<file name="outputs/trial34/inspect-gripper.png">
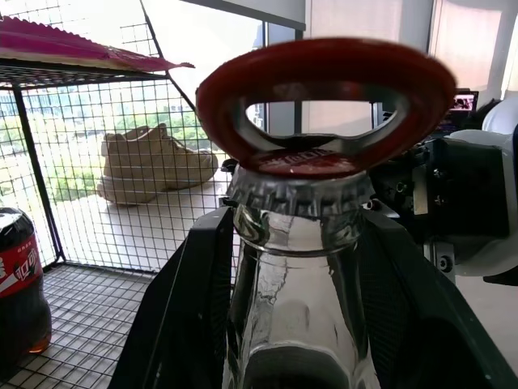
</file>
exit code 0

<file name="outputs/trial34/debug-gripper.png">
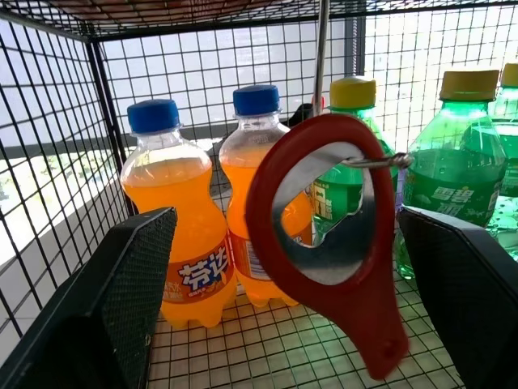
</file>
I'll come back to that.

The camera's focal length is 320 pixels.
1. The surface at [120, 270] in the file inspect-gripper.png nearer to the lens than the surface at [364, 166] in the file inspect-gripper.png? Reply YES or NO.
NO
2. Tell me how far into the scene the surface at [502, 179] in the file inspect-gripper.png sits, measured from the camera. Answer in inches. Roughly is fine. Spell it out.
five inches
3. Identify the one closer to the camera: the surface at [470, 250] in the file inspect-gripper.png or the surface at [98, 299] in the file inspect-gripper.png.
the surface at [470, 250] in the file inspect-gripper.png
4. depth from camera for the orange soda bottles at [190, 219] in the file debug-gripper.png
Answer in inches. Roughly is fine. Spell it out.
eight inches
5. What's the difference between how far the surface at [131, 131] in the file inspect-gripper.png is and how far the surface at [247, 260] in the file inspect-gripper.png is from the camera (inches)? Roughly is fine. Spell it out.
eighteen inches
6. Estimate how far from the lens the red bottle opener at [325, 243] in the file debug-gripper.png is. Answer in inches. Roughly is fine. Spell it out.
three inches
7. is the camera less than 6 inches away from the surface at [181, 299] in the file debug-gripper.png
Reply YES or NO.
NO
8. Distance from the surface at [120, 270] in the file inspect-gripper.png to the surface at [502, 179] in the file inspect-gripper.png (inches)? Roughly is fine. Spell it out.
fourteen inches
